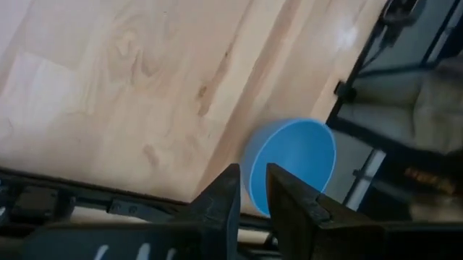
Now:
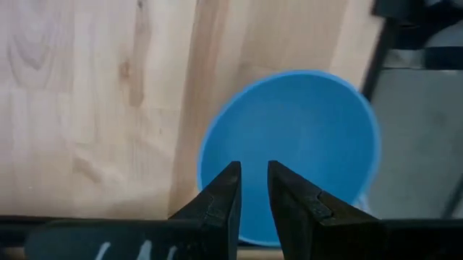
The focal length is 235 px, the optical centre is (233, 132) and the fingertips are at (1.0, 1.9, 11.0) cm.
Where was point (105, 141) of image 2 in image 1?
[171, 136]
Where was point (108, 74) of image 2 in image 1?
[192, 91]
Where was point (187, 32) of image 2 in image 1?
[244, 78]
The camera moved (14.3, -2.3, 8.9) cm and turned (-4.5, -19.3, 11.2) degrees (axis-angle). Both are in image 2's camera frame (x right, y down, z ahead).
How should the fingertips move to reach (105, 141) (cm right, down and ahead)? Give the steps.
Same point in image 1: (171, 136)
Lens distortion: small
Corrected for the turn = (171, 136) rotated by (4.5, 19.3, -11.2) degrees = (251, 122)
Disparity in x = 251 - 105 = 146 px
Pixels from centre = 251 - 233 = 18 px
Depth = (focal length × move right - pixels from centre × move ahead) / disparity = (235 × 14.3 - 18 × 8.9) / 146 = (3360.5 - 160.2) / 146 = 3200.3 / 146 = 21.9 cm
Right of the camera = (x - centre x) × depth / focal length = (105 - 233) × 21.9 / 235 = -11.9 cm
Down from the camera = (y - centre y) × depth / focal length = (141 - 132) × 21.9 / 235 = 0.8 cm
From the fingertips = (right, down, depth) - fingertips = (-11.9, 0.8, 21.9) - (1.0, 1.9, 11.0) = (-12.9, -1.1, 10.9) cm
Is that point where the fingertips would close? no
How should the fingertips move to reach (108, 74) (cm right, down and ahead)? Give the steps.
Same point in image 1: (192, 91)
Lens distortion: small
Corrected for the turn = (192, 91) rotated by (4.5, 19.3, -11.2) degrees = (262, 73)
Disparity in x = 262 - 108 = 154 px
Pixels from centre = 262 - 233 = 29 px
Depth = (focal length × move right - pixels from centre × move ahead) / disparity = (235 × 14.3 - 29 × 8.9) / 154 = (3360.5 - 258.1) / 154 = 3102.4 / 154 = 20.1 cm
Right of the camera ≈ -10.8 cm
Down from the camera ≈ -5.1 cm
From the fingertips = (right, down, depth) - fingertips = (-10.8, -5.1, 20.1) - (1.0, 1.9, 11.0) = (-11.8, -7.0, 9.1) cm
Is that point where the fingertips would close? no
